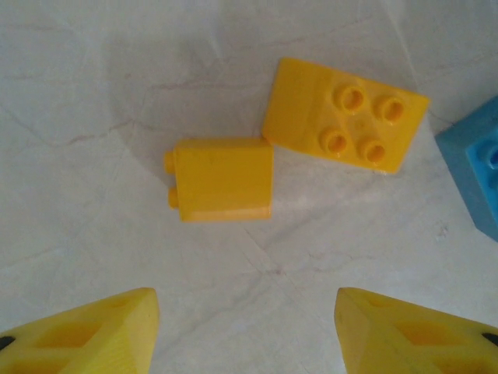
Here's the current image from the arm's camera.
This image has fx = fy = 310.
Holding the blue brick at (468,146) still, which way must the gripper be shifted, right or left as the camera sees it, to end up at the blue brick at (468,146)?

right

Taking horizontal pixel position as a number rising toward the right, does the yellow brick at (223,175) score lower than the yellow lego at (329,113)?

yes

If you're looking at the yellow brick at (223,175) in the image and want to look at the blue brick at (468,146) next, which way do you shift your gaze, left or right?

right

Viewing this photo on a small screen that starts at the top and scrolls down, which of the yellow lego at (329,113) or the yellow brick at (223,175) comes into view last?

the yellow brick

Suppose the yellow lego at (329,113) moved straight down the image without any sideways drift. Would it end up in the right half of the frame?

yes

